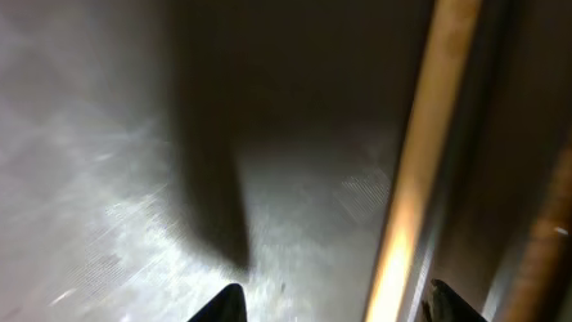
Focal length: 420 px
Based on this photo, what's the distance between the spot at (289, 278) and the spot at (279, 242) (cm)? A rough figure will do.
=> 1 cm
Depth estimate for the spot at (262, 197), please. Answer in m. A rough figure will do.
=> 0.10 m
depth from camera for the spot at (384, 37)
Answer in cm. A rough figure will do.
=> 9 cm
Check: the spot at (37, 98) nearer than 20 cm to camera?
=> Yep
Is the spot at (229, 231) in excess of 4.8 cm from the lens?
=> Yep
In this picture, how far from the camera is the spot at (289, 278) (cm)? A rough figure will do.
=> 11 cm
